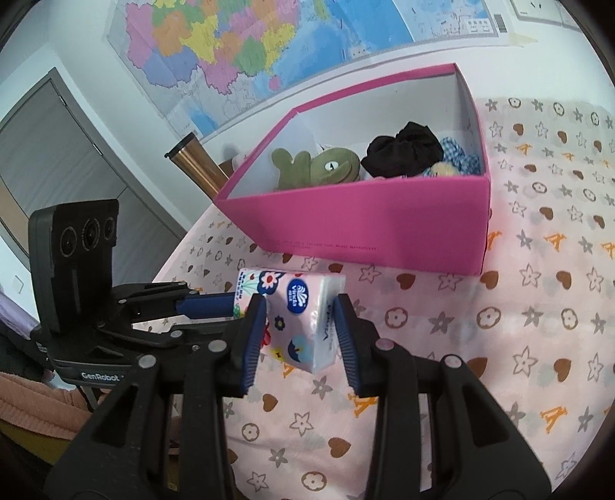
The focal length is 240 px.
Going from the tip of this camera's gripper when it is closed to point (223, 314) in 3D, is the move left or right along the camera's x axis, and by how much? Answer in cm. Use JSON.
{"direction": "left", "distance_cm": 5.6}

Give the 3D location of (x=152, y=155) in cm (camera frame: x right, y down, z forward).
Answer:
(-71.3, -41.7, 93.9)

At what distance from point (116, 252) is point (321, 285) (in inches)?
59.09

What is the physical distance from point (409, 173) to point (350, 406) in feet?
0.757

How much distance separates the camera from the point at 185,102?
20.93 inches

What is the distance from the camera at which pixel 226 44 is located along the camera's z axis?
1.093ft

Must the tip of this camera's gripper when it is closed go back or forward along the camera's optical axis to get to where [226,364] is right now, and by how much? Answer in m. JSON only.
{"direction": "back", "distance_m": 0.062}

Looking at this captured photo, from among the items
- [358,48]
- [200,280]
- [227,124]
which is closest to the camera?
[358,48]

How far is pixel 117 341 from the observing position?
0.095 meters

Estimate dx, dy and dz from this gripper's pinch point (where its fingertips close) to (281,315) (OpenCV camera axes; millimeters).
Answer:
(-10, 1, -12)

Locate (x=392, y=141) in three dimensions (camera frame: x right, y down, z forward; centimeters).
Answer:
(11.0, -11.9, 24.8)

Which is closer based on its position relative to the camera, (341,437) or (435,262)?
(341,437)

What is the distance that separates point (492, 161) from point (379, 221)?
20.2 cm

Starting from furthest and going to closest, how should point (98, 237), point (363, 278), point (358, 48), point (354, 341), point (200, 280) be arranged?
1. point (200, 280)
2. point (358, 48)
3. point (363, 278)
4. point (98, 237)
5. point (354, 341)

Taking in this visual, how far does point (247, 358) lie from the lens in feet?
0.229

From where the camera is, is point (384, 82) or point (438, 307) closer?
point (438, 307)

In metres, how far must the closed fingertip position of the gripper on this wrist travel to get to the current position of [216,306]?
0.068

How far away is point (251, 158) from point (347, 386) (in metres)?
0.305

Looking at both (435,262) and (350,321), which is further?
(435,262)

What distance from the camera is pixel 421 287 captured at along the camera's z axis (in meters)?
0.179

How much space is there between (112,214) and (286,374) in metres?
0.204

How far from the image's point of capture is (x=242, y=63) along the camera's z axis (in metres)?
0.365

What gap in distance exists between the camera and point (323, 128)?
15.27 inches

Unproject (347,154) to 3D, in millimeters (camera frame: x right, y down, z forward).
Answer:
(59, -105, 270)

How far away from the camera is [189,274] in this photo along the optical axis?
41.4 centimetres

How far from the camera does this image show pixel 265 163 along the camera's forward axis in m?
0.341
